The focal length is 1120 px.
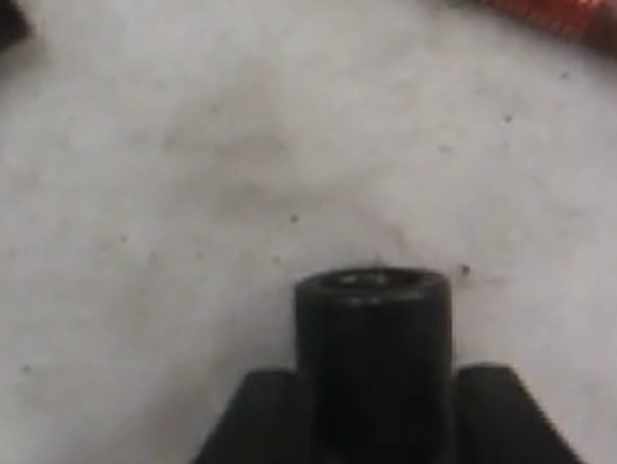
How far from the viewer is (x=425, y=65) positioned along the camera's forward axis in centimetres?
12.9

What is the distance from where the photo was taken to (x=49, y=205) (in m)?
0.124

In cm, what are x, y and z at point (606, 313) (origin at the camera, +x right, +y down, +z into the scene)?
(3.6, 1.0, 13.6)

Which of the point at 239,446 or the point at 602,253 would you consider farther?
the point at 602,253

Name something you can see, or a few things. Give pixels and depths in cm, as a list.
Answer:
- short black sleeve (372, 331): 11.5 cm

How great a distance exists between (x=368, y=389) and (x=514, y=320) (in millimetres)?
27

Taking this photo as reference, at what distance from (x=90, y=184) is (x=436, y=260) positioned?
40 mm

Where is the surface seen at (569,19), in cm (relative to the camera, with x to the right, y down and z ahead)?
(3.0, -2.4, 12.5)

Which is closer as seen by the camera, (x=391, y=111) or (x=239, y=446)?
(x=239, y=446)

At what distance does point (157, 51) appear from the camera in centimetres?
12.4

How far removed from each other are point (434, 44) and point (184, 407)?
0.050m

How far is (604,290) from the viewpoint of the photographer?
0.136 metres

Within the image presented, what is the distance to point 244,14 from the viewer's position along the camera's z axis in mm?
125

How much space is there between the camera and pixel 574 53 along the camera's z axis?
5.19 inches

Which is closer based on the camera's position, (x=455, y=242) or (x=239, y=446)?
(x=239, y=446)

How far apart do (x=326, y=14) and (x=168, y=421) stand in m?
0.049

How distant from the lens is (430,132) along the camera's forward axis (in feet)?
0.426

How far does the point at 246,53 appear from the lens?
0.125 m
